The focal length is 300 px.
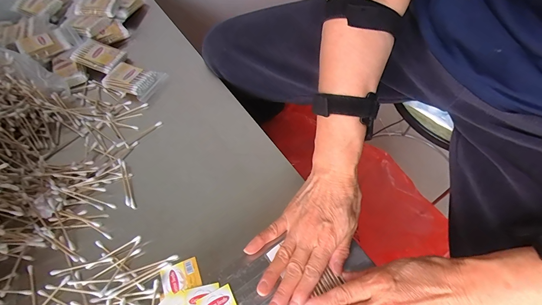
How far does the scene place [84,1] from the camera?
565 mm

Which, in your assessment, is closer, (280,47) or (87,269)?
(87,269)

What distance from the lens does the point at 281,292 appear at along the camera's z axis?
0.313 metres

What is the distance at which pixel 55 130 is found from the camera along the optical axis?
48.3 centimetres

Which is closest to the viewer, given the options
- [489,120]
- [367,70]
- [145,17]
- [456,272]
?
[456,272]

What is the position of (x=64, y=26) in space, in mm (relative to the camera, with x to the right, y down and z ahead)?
(-381, -233, 546)

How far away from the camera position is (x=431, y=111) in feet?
1.488

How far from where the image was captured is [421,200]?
0.589 metres

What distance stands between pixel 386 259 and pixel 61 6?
2.553 feet

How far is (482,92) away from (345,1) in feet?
0.592

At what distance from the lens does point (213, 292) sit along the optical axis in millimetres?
330

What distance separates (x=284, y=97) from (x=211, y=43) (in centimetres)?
15.0

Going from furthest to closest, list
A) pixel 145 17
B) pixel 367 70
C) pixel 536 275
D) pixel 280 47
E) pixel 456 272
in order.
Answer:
pixel 145 17
pixel 280 47
pixel 367 70
pixel 456 272
pixel 536 275

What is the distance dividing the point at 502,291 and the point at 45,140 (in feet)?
1.964

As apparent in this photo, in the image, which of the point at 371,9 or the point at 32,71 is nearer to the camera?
the point at 371,9

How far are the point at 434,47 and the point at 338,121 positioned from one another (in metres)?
0.150

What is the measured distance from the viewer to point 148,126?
0.450 metres

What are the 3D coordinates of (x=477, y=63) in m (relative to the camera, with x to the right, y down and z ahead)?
(0.218, -0.094, 0.311)

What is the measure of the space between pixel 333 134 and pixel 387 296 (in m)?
0.164

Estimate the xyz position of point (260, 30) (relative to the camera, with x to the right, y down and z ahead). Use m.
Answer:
(-0.016, -0.187, 0.452)

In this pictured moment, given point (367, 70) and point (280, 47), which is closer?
point (367, 70)

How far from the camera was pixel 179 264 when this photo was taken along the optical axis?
34.9 centimetres

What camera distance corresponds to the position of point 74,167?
405 mm
